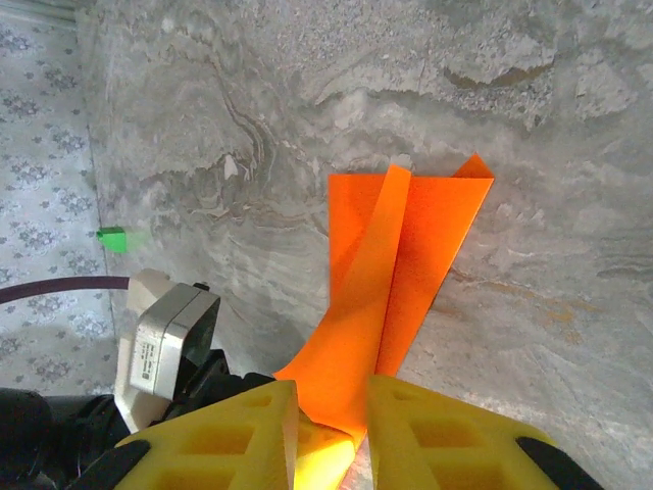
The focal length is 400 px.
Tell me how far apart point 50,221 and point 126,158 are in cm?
28.3

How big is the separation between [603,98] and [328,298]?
0.153 metres

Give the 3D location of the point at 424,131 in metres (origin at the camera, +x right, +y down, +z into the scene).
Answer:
(0.040, -0.047, 0.162)

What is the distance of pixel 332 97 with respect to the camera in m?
0.204

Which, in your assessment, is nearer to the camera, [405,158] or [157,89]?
[405,158]

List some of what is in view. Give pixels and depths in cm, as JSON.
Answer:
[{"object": "paper", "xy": [393, 276], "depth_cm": 17.4}]

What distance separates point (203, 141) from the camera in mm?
332

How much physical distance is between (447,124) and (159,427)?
13.8cm

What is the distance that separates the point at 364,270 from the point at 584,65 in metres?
0.104

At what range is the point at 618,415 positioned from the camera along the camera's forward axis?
11.9cm

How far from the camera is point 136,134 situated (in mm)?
485

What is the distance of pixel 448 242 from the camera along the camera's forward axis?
0.156 meters

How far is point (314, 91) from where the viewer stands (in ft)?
0.702

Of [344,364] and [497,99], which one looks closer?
[497,99]

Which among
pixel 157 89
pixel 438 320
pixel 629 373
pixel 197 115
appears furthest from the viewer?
pixel 157 89

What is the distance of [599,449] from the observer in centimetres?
12.4

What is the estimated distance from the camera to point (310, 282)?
23.4cm

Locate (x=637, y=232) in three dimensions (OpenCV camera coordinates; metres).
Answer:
(0.087, -0.004, 0.111)
